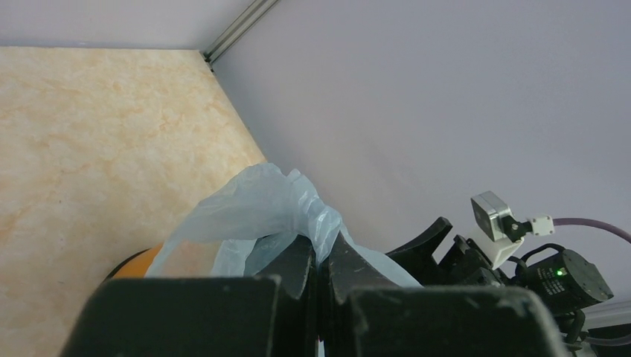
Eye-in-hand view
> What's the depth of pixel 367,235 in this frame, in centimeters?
90.9
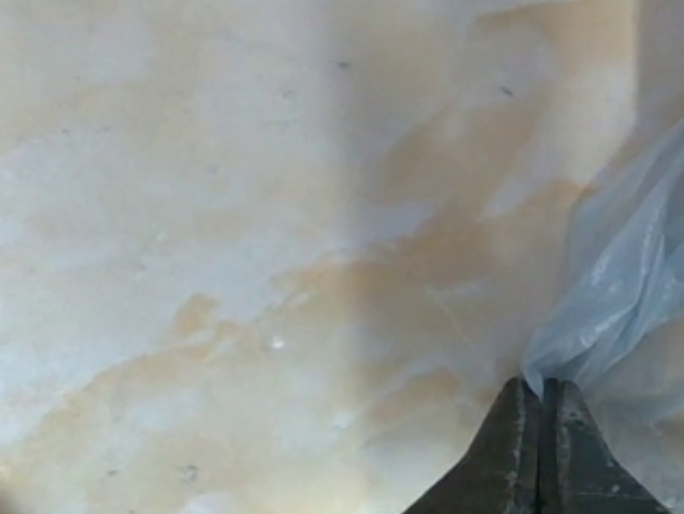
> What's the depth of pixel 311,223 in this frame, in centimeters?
13.6
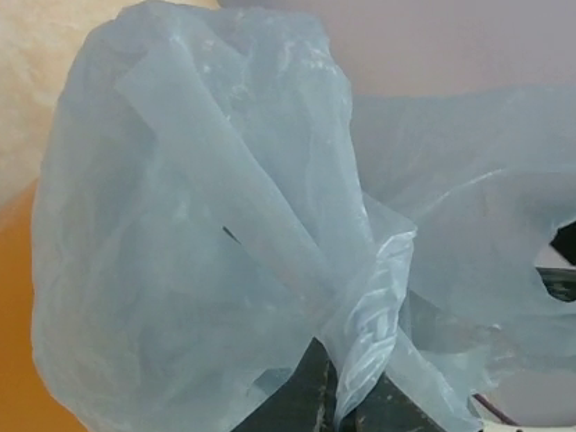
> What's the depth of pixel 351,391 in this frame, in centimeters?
10.4
